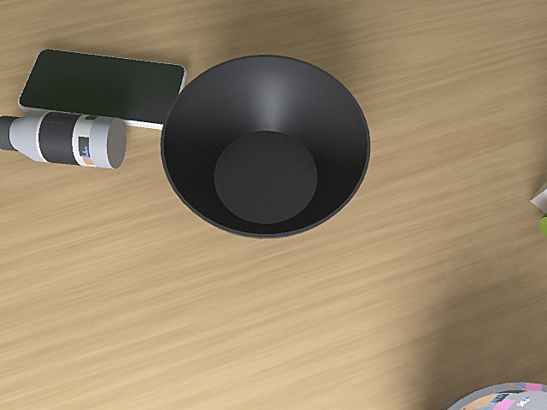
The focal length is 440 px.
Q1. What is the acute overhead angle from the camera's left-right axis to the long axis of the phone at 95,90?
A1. 8 degrees

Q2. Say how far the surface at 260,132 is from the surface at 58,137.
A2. 7 inches

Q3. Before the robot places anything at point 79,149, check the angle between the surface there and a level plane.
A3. 50 degrees

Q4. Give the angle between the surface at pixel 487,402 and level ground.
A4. 58 degrees

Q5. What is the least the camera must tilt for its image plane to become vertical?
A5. 68 degrees

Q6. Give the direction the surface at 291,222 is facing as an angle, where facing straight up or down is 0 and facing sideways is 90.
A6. 57 degrees

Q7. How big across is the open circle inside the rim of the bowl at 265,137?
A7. 6 inches

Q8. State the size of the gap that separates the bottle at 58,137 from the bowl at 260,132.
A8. 2 inches

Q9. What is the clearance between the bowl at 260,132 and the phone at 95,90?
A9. 2 inches

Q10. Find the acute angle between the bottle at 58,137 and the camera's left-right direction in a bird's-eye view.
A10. 6 degrees

